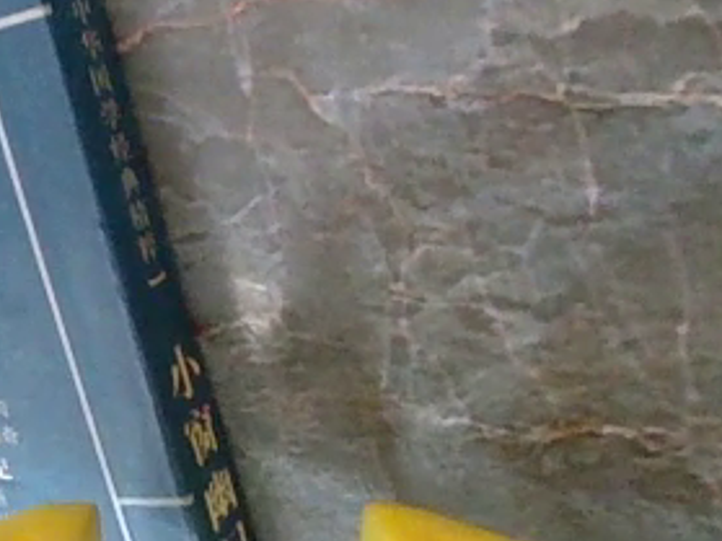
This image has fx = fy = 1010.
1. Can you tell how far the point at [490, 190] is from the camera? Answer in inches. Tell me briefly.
Along the camera's viewing axis, the point at [490, 190] is 3.4 in out.
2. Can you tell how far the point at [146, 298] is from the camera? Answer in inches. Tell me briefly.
Along the camera's viewing axis, the point at [146, 298] is 3.8 in out.
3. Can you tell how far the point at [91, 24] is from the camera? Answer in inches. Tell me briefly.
Along the camera's viewing axis, the point at [91, 24] is 3.6 in out.
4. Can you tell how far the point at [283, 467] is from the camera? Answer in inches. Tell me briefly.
Along the camera's viewing axis, the point at [283, 467] is 4.2 in out.
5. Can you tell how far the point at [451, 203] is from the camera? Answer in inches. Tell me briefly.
Along the camera's viewing axis, the point at [451, 203] is 3.5 in out.
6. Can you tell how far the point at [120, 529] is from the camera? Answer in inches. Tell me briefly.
Along the camera's viewing axis, the point at [120, 529] is 4.1 in out.
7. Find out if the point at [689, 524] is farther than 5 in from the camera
no
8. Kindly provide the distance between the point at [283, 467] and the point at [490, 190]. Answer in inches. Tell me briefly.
distance from the point at [283, 467] to the point at [490, 190] is roughly 1.5 in
